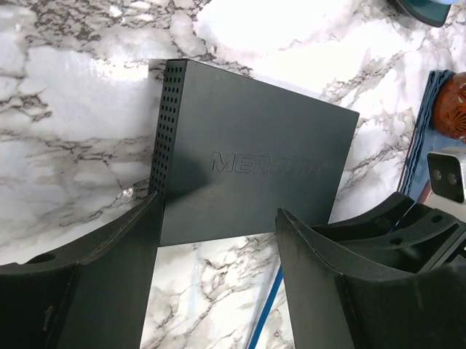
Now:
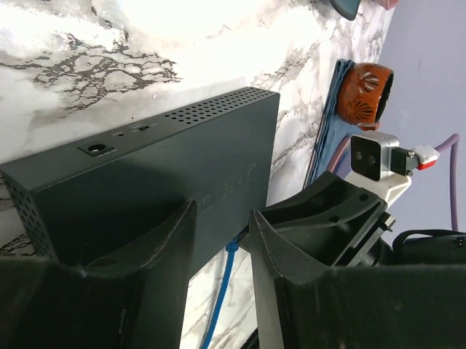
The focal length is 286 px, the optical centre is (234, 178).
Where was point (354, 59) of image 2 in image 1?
[455, 70]
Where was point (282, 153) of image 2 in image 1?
[362, 162]
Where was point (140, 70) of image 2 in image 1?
hidden
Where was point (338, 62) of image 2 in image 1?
[432, 72]
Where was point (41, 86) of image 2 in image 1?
[159, 81]
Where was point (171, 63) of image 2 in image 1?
[248, 69]
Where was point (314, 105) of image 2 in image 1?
[401, 116]
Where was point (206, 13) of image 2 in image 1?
[278, 31]
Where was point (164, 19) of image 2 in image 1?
[243, 36]
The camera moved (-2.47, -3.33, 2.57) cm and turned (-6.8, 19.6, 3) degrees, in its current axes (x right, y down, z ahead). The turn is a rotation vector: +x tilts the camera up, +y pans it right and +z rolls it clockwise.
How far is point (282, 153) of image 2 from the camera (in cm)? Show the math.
In image 1: (362, 162)
Lens distortion: small
Corrected for the turn = (362, 162) rotated by (6.8, -19.6, -3) degrees = (256, 126)
Disparity in y = 126 - 153 = -27 px
Pixels from centre = 126 - 178 = -52 px
Depth = (focal length × move down - pixels from centre × move ahead) / disparity = (286 × (-3.33) - (-52) × 2.57) / (-27) = (-952.38 - (-133.64)) / (-27) = -818.74 / (-27) = 30.3 cm
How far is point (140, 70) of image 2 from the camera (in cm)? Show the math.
In image 1: hidden, so can't triangulate
Estimated depth ≈ 12.9 cm
